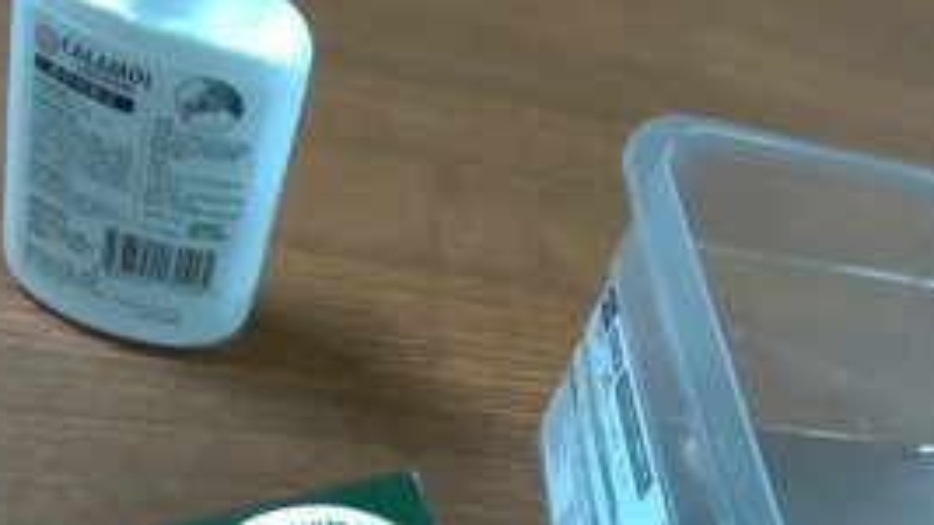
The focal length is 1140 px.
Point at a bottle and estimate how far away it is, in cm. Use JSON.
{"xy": [159, 47], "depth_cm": 22.5}
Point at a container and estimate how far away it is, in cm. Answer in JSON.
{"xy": [897, 271], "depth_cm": 30.1}
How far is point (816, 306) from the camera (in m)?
0.306
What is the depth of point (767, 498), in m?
0.190
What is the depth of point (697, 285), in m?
0.220
